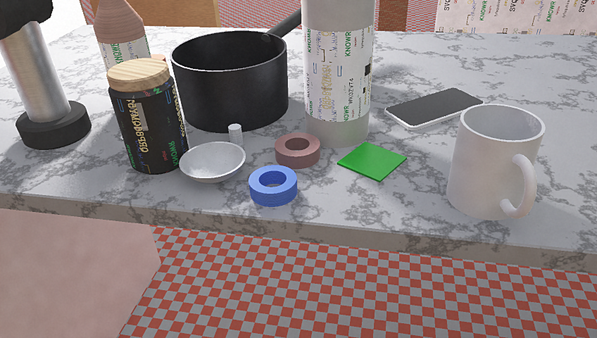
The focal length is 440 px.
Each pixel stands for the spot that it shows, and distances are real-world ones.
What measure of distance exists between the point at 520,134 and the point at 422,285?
112.0cm

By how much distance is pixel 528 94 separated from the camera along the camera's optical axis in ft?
2.273

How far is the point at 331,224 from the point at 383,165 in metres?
0.124

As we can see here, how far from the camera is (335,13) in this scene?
1.599ft

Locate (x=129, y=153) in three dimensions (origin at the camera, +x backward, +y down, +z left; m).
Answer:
(-0.541, -0.019, 0.207)

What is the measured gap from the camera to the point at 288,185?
0.493 meters

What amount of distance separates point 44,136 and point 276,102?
321mm

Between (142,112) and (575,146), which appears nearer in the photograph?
(142,112)

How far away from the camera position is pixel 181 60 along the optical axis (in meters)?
0.675

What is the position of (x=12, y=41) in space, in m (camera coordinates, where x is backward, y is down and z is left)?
(-0.544, -0.157, 0.353)

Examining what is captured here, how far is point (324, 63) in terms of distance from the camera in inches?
20.61

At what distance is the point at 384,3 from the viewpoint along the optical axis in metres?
2.182

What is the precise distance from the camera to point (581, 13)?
148.6 cm

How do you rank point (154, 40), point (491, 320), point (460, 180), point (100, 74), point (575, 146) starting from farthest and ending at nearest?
1. point (491, 320)
2. point (154, 40)
3. point (100, 74)
4. point (575, 146)
5. point (460, 180)

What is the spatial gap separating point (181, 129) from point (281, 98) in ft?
0.543

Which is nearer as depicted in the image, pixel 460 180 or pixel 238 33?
pixel 460 180

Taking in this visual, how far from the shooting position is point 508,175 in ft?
1.401
